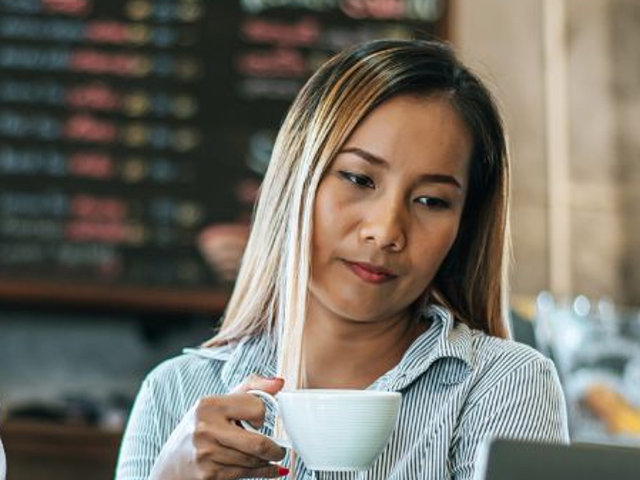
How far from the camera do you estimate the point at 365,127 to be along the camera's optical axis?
2.22m

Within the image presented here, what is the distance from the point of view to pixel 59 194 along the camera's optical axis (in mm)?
5583

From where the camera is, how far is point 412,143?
2216 mm

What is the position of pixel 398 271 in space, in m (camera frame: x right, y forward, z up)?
(0.09, 2.19, -0.04)

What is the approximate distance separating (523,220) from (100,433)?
294 cm

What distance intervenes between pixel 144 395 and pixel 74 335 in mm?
3800

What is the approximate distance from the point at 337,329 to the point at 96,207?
3430 millimetres

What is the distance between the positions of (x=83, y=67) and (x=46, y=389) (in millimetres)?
1031

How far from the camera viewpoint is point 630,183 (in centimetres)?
693

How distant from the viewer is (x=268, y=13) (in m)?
5.92

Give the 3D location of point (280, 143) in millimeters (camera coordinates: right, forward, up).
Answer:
(-48, 2312, 116)

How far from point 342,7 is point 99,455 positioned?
231cm

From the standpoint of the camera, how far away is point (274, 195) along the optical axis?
2.28 metres

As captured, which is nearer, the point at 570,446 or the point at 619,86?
the point at 570,446

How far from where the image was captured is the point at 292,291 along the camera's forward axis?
222 cm

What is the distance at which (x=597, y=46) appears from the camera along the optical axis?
693cm

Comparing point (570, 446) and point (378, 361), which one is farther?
point (378, 361)

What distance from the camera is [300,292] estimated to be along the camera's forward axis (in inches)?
87.0

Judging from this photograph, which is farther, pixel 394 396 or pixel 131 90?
pixel 131 90

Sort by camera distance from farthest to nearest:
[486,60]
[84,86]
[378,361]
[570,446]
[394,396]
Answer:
[486,60], [84,86], [378,361], [394,396], [570,446]

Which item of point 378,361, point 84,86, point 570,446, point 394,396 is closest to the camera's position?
point 570,446

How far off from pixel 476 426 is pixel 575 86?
4.85 m

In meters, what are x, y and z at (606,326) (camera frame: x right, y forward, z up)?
(0.83, 5.64, -0.25)
